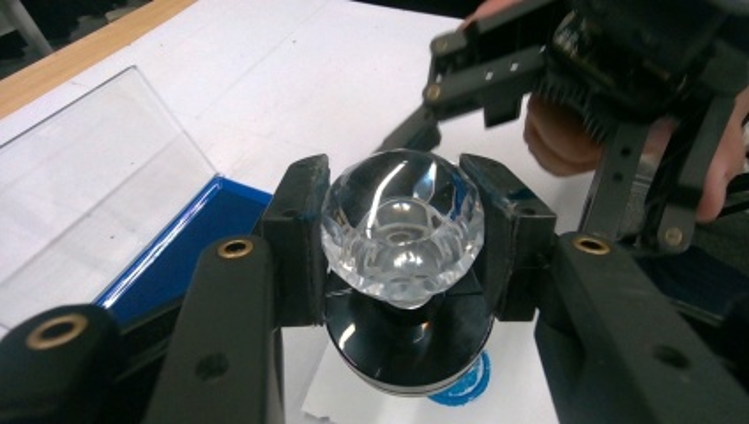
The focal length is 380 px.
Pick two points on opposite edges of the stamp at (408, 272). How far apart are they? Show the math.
Real size: about 6.3 cm
Edges: (408, 151), (408, 394)
Size in pixels = 394 - 151 = 243 px
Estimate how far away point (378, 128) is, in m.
0.33
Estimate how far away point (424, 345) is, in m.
0.10
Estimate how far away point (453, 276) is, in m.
0.08
